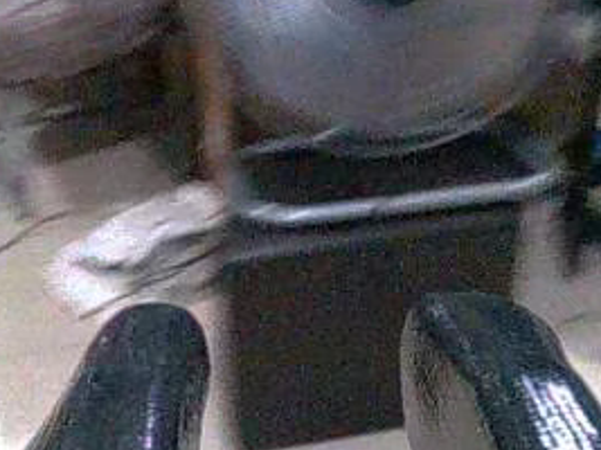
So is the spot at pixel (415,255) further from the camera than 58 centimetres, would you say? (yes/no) yes
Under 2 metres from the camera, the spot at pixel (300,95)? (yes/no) yes
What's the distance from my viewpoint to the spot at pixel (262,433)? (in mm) About 1124 millimetres.
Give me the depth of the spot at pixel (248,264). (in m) Close to 0.997 metres.
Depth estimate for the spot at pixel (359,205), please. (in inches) Close to 40.8 inches.
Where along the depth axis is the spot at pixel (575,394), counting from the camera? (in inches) Estimated at 3.0 inches.
